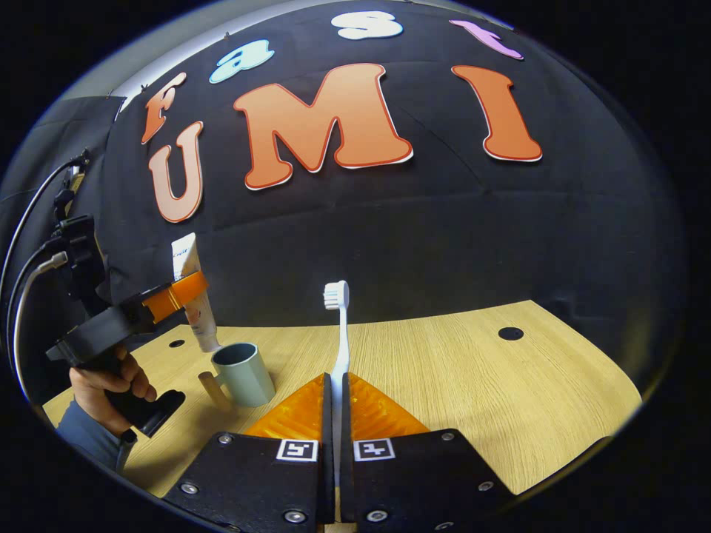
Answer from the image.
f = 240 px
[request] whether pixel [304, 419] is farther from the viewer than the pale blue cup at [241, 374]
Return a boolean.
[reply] False
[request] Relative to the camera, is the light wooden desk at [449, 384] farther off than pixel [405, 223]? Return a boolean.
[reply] False
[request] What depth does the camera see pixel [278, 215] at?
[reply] About 49.2 centimetres from the camera.
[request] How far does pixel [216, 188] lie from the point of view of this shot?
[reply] Estimated at 49.2 centimetres.
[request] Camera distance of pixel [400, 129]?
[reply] Close to 38.9 centimetres.
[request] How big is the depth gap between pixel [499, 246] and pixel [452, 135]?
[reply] 6.6 centimetres.
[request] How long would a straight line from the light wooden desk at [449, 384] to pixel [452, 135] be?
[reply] The distance is about 49.4 centimetres.
